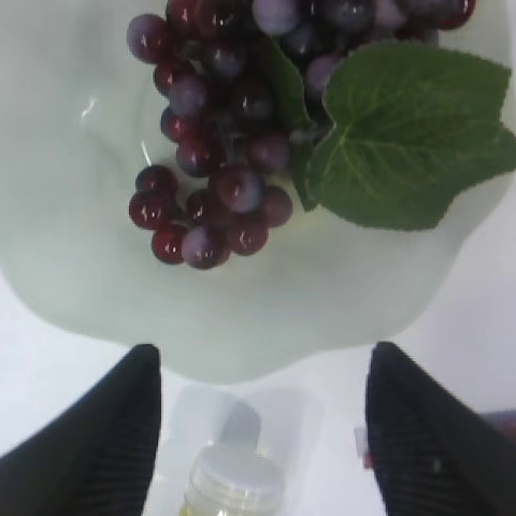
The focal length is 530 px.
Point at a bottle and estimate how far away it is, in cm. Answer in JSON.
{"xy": [234, 483], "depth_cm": 21.6}
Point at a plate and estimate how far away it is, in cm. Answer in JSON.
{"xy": [47, 110], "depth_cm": 23.1}
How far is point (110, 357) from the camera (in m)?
0.254
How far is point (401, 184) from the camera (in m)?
0.194
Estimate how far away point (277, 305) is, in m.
0.259
